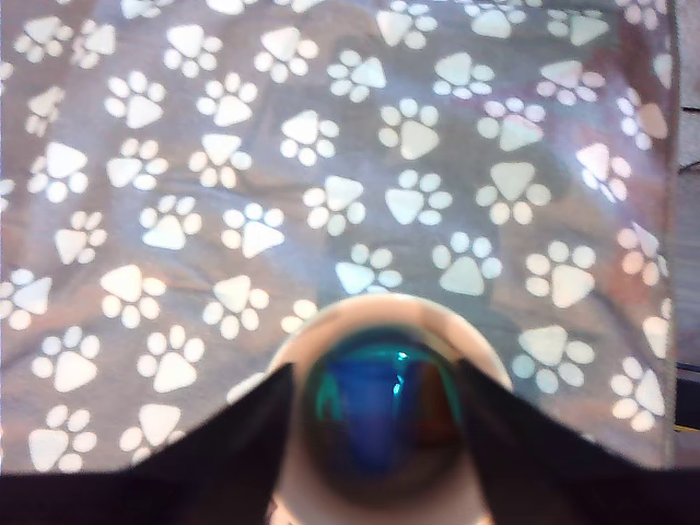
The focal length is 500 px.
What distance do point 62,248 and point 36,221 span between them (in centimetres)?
2.3

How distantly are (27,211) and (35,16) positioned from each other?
0.408ft

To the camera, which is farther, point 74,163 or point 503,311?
point 74,163

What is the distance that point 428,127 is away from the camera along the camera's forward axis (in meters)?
0.257

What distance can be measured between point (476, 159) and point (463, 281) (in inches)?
2.48

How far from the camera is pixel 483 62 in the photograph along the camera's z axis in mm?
264

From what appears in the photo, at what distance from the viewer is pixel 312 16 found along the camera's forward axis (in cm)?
27.8

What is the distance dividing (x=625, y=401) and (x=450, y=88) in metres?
0.173

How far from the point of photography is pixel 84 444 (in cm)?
23.4

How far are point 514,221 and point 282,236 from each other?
0.114 meters

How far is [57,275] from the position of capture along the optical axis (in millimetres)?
255

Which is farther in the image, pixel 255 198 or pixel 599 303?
pixel 255 198

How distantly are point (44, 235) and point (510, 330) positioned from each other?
0.785 ft

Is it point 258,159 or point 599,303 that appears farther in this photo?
point 258,159

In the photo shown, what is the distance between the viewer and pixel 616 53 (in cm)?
26.0

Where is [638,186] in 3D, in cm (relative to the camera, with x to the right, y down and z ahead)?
(14.1, -3.7, 24.4)

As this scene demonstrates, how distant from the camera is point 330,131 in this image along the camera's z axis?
0.263 m

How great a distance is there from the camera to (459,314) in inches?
9.20

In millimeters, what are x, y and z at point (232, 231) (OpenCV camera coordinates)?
(-59, -16, 253)

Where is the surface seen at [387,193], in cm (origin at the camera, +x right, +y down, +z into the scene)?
(2.0, -3.5, 25.2)

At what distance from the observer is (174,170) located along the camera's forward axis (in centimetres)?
26.5
